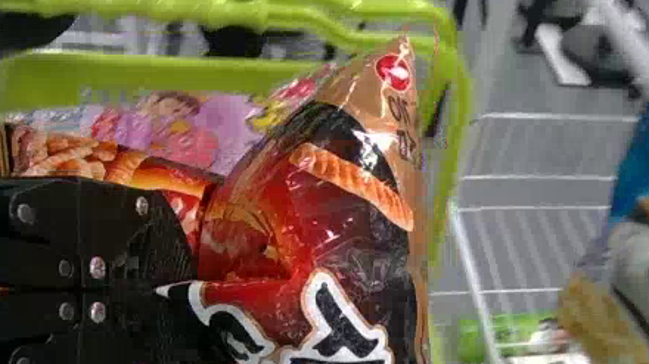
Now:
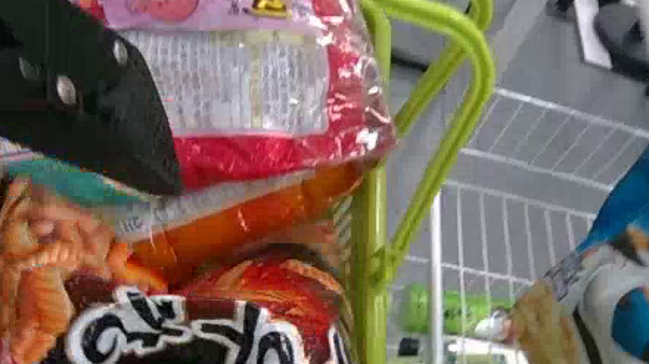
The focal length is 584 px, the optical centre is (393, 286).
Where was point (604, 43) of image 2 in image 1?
[576, 63]
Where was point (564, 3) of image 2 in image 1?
[528, 40]
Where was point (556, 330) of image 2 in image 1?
[602, 311]
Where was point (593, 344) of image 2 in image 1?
[637, 311]
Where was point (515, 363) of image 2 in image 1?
out of view
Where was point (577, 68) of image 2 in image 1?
[556, 90]
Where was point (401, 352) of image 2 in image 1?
out of view
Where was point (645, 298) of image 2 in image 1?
out of view
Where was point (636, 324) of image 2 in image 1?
out of view
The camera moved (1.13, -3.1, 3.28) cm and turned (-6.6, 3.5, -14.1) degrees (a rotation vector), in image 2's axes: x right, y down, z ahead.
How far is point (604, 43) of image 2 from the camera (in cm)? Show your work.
In image 1: (576, 63)
Lens distortion: small
With the camera's turn undone = (576, 63) rotated by (6.6, -3.5, 14.1) degrees = (604, 38)
Parallax in y = 38 − 43 = -5 px, too small to triangulate
Depth by eye ≈ 205.5 cm
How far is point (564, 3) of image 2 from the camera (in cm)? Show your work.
In image 1: (528, 40)
Lens distortion: small
With the camera's turn undone = (528, 40) rotated by (6.6, -3.5, 14.1) degrees = (563, 0)
Parallax in y = 0 − 3 = -3 px, too small to triangulate
Depth by eye ≈ 211.9 cm
